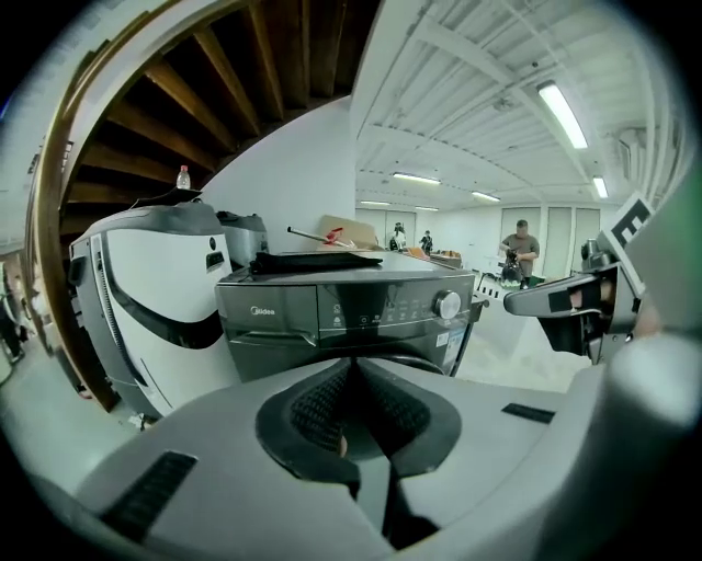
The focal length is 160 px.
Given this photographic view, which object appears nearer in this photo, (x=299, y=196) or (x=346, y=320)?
(x=346, y=320)

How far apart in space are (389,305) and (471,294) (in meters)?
0.261

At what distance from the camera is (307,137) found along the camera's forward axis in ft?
4.952

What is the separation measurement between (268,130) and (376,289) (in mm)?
2126

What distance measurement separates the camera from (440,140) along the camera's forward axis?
2.432 meters

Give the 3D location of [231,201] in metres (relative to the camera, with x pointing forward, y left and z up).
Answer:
(1.402, 1.237, 0.782)

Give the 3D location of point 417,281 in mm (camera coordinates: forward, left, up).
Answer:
(354, -144, -9)

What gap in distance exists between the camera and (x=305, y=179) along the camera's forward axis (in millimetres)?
1616

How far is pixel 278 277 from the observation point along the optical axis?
1.076 ft

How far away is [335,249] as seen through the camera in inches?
45.73

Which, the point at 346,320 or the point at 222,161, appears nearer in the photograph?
the point at 346,320

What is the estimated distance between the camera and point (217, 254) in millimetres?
609

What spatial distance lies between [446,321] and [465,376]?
64.24 inches

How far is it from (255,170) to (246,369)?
6.187 feet

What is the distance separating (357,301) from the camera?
331mm

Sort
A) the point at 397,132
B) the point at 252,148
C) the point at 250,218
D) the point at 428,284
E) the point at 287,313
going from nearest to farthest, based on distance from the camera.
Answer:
1. the point at 287,313
2. the point at 428,284
3. the point at 250,218
4. the point at 252,148
5. the point at 397,132

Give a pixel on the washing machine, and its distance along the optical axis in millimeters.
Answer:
(351,312), 334 millimeters

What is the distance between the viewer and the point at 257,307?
0.985 ft
